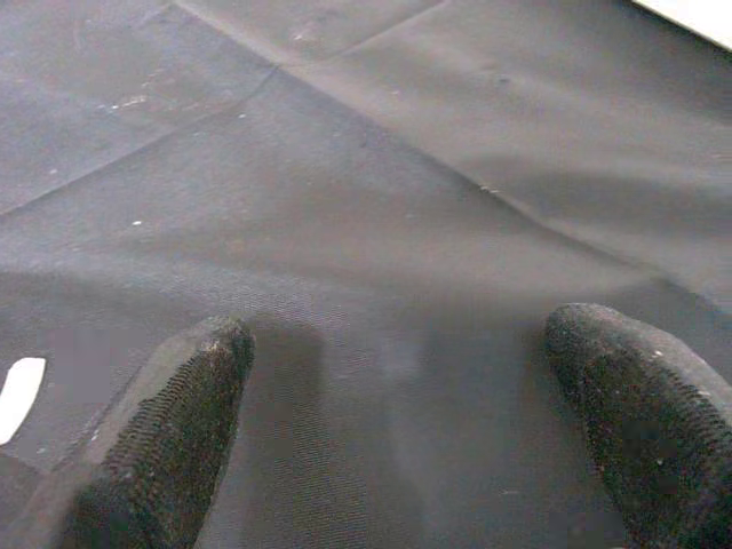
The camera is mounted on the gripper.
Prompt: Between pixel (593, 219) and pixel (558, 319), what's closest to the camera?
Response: pixel (558, 319)

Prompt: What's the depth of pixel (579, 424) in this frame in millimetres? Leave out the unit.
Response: 99

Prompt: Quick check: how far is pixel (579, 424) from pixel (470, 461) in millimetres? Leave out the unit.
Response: 25

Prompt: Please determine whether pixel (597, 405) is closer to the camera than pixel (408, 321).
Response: yes

